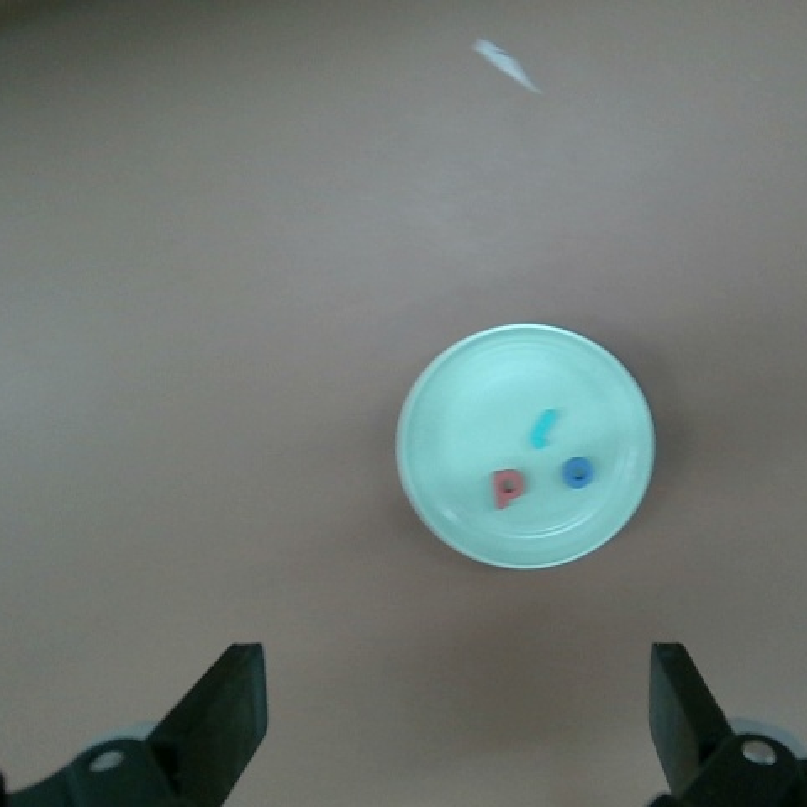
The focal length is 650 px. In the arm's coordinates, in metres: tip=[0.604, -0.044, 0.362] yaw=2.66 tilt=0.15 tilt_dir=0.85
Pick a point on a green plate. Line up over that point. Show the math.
Green plate: at (523, 399)
Spot straight below the gripper: (503, 383)
Error right in the picture: about 0.015 m
Error up in the picture: about -0.014 m
Picture right, in the arm's axes = (cos(yaw), sin(yaw)) = (cos(2.66), sin(2.66)) = (-0.886, 0.463)
Picture up, in the arm's axes = (-sin(yaw), cos(yaw)) = (-0.463, -0.886)
Move = error right * picture right + error up * picture up = 0.015 * (-0.886, 0.463) + (-0.014) * (-0.463, -0.886) = (-0.007, 0.019) m
New position = tip + move = (0.604, -0.044) + (-0.007, 0.019) = (0.597, -0.025) m
Distance to move = sqrt((-0.007)^2 + 0.019^2) = 0.02025 m
Lined up before moving (within 0.02 m)? 0.02025 >= 0.02, so no
